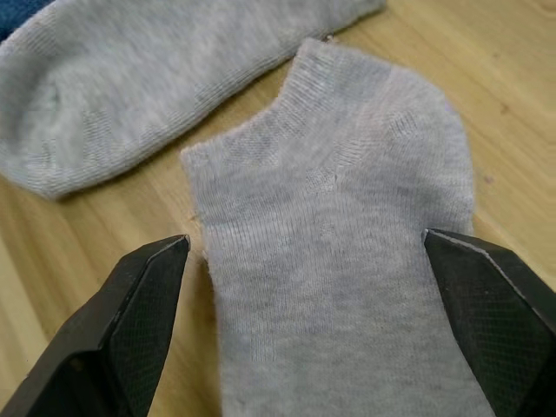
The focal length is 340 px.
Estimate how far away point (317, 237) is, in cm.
10.2
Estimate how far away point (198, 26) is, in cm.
13.0
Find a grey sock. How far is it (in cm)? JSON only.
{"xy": [319, 195], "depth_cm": 10.4}
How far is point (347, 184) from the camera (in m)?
0.104
